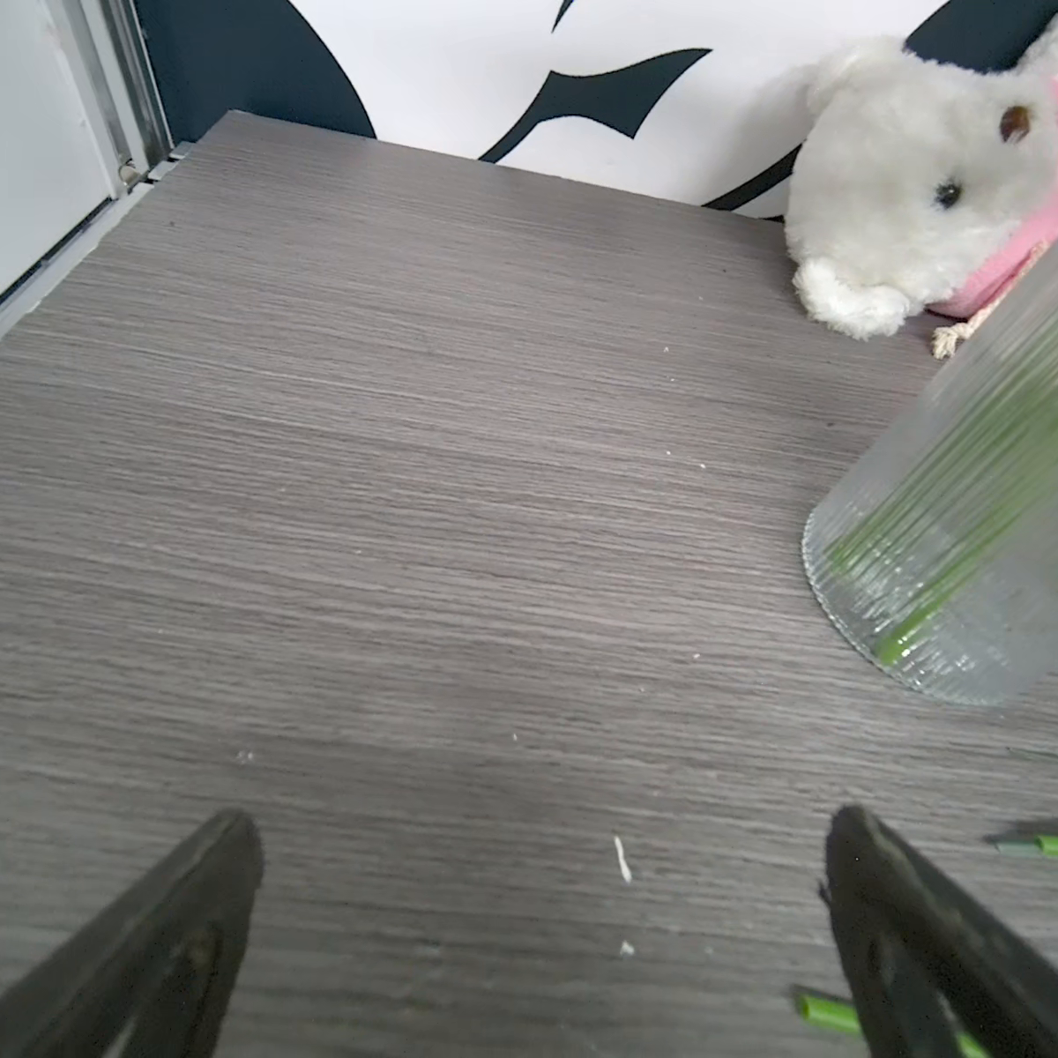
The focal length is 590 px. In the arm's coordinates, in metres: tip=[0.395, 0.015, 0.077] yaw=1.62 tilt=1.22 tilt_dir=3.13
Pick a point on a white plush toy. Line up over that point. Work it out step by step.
White plush toy: pixel (951, 167)
Where the gripper would land: (493, 919)
Offset right in the picture ≈ 0.201 m
Offset up in the picture ≈ 0.275 m
Picture right, in the arm's axes = (cos(yaw), sin(yaw)) = (cos(1.62), sin(1.62)) = (-0.049, 0.999)
Picture up, in the arm's axes = (-sin(yaw), cos(yaw)) = (-0.999, -0.049)
Move = offset right * picture right + offset up * picture up = 0.201 * (-0.049, 0.999) + 0.275 * (-0.999, -0.049) = (-0.285, 0.187) m
Target = tip + move = (0.395, 0.015) + (-0.285, 0.187) = (0.110, 0.202) m
Distance to move = sqrt((-0.285)^2 + 0.187^2) = 0.341 m
Lined up before the move (within 0.02 m)? 0.341 >= 0.02, so no
